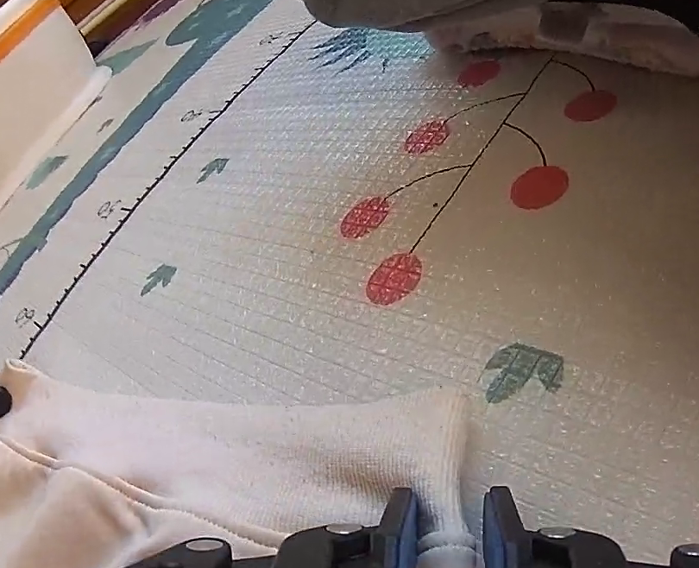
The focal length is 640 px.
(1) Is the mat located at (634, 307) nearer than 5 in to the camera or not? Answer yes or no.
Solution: no
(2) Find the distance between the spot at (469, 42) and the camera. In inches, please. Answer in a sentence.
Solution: The distance from the camera to the spot at (469, 42) is 12.9 in.
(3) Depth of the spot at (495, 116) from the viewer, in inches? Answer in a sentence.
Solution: Looking through the camera, the spot at (495, 116) is about 11.2 in away.
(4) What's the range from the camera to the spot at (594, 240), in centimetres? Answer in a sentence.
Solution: The distance from the camera to the spot at (594, 240) is 20.8 cm.
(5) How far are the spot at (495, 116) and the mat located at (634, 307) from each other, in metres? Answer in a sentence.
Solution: The distance separating the spot at (495, 116) and the mat located at (634, 307) is roughly 0.134 m.
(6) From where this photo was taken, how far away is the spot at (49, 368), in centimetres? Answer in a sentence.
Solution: The spot at (49, 368) has a depth from the camera of 36.1 cm.
